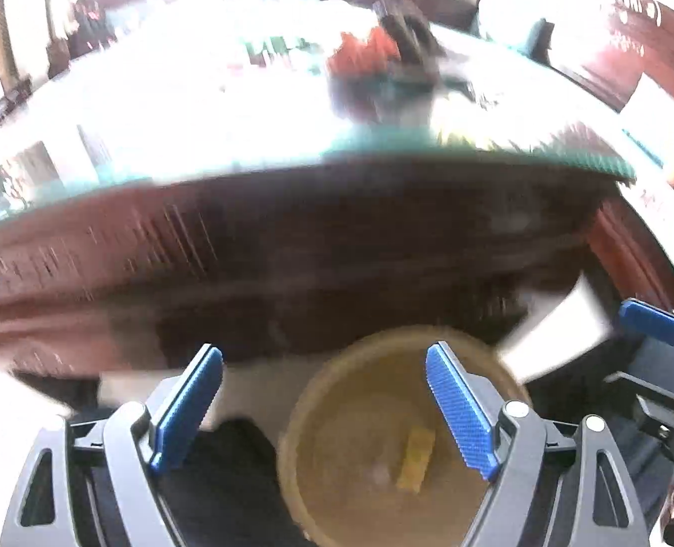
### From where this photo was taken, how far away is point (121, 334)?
Maybe 26cm.

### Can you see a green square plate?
no

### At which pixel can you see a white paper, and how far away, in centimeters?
(554, 338), 57cm

